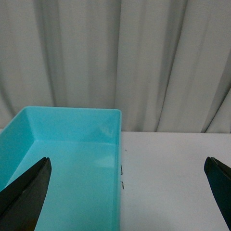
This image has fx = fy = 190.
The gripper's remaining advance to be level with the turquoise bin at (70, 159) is 27.0 centimetres.
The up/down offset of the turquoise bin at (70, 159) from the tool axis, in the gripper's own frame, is 24.5 centimetres down.
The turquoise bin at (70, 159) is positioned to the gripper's left.
